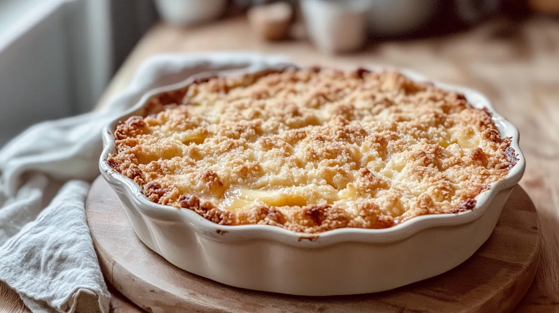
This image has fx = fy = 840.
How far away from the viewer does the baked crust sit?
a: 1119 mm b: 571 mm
b: 571 mm
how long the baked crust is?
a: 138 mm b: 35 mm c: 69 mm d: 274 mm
d: 274 mm
